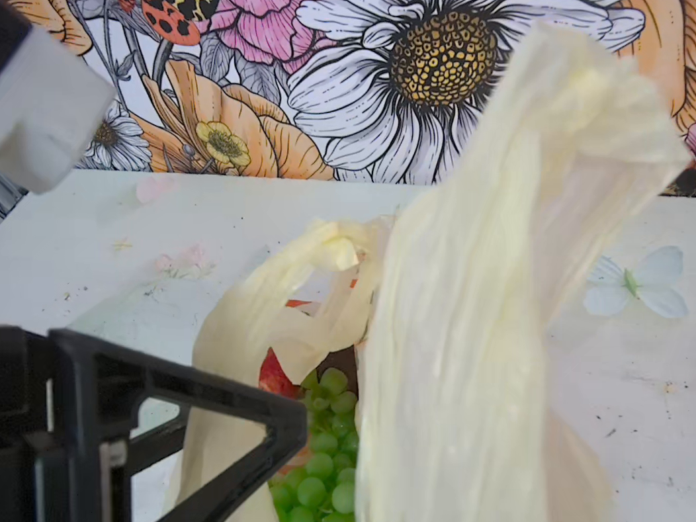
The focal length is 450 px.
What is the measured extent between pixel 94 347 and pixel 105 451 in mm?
22

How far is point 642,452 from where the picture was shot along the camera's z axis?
0.286 meters

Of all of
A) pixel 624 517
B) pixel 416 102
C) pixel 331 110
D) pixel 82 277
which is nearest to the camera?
pixel 624 517

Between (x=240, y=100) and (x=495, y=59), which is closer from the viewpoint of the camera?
(x=495, y=59)

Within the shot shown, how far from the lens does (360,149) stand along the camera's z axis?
0.541 metres

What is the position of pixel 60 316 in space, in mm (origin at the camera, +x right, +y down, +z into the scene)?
(-303, 62, 537)

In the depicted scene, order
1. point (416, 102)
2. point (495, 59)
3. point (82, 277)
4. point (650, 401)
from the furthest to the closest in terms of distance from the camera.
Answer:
1. point (82, 277)
2. point (416, 102)
3. point (495, 59)
4. point (650, 401)

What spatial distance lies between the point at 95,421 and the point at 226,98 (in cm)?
49.4

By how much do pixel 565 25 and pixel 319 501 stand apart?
0.401 meters

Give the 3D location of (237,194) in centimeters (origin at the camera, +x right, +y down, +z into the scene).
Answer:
(-12.9, -7.1, 60.1)

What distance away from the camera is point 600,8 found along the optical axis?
0.365m

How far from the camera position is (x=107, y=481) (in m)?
0.101

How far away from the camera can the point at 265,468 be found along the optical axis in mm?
138

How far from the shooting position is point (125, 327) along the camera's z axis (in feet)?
1.651

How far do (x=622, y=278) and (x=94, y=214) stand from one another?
2.069ft

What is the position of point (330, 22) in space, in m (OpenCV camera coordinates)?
(-0.010, -0.199, 0.452)

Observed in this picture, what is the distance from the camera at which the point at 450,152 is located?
503mm

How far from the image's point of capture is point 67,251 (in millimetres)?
607

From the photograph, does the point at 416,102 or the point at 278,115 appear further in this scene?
the point at 278,115

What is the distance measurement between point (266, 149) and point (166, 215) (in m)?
0.147

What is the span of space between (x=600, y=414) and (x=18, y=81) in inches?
14.30

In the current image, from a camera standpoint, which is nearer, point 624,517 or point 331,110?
point 624,517

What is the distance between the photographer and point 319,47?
1.552 feet
